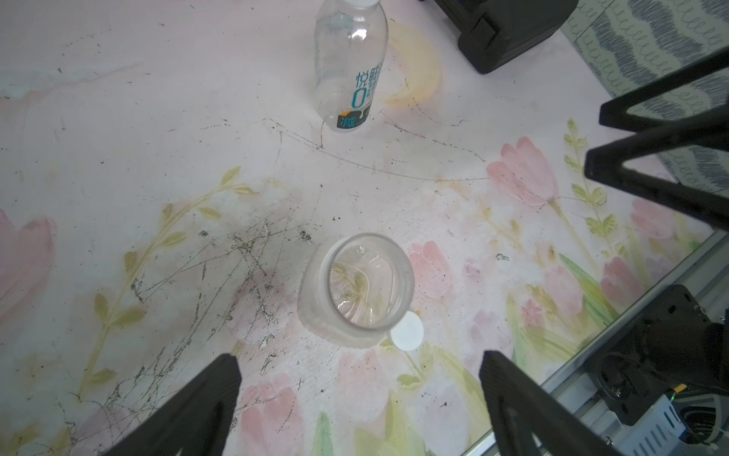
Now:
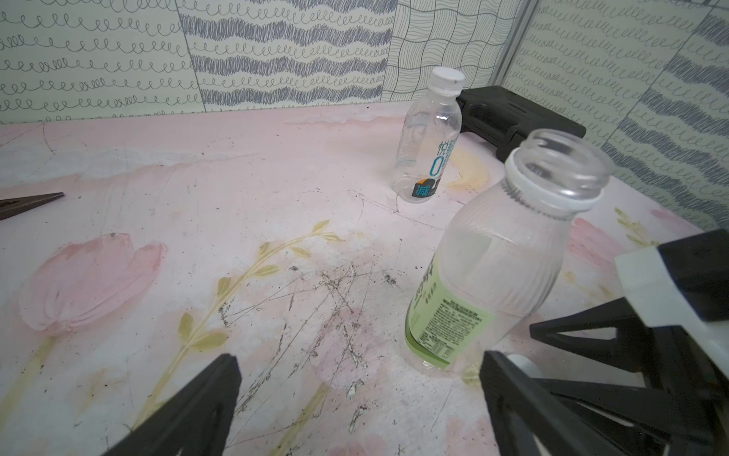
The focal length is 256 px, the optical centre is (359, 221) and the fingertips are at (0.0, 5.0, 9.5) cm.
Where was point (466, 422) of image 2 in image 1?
[356, 355]
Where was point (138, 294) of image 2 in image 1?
[41, 280]
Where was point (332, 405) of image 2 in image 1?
[246, 357]
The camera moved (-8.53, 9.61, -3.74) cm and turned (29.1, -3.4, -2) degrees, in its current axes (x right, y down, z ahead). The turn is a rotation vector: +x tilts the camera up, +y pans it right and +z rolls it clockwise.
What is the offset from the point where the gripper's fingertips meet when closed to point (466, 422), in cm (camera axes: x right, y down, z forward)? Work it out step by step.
Same point in image 1: (356, 355)
Lens distortion: small
Corrected for the turn = (356, 355) rotated by (-29.1, 3.4, 2) degrees = (364, 611)
Shift in y = 611 - 422 = 189 px
Pixels from centre = 611 - 221 = 390 px
Depth = (focal length × move down - pixels from centre × move ahead) / shift = (256 × 9.61 - 390 × (-3.74)) / 189 = (2460.16 - (-1458.6)) / 189 = 3918.76 / 189 = 20.7 cm
Right of the camera ≈ 8.7 cm
Down from the camera ≈ 15.2 cm
From the fingertips = (right, down, depth) - fingertips = (8.7, 15.2, 20.7) - (0.0, 5.0, 9.5) = (8.7, 10.2, 11.2) cm
Between the fingers? no
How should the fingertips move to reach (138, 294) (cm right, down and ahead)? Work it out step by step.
Same point in image 1: (41, 280)
Lens distortion: small
Corrected for the turn = (41, 280) rotated by (-29.1, 3.4, 2) degrees = (-7, 423)
Shift in x = -7 - 138 = -145 px
Pixels from centre = -7 - 359 = -366 px
Depth = (focal length × move right - pixels from centre × move ahead) / shift = (256 × (-8.53) - (-366) × (-3.74)) / (-145) = (-2183.68 - 1368.84) / (-145) = -3552.52 / (-145) = 24.5 cm
Right of the camera ≈ -21.2 cm
Down from the camera ≈ 6.6 cm
From the fingertips = (right, down, depth) - fingertips = (-21.2, 6.6, 24.5) - (0.0, 5.0, 9.5) = (-21.2, 1.6, 15.0) cm
Between the fingers? no
